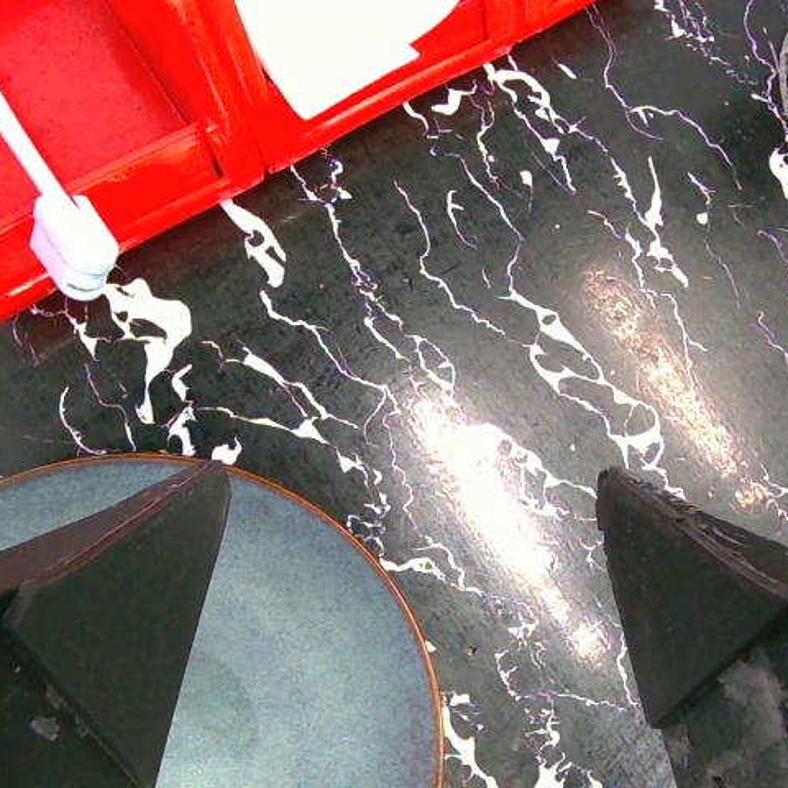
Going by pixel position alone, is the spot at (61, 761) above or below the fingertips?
below
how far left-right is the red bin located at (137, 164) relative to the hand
0.092 meters to the left
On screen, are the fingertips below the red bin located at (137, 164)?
yes
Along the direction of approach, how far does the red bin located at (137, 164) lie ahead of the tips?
0.114 meters
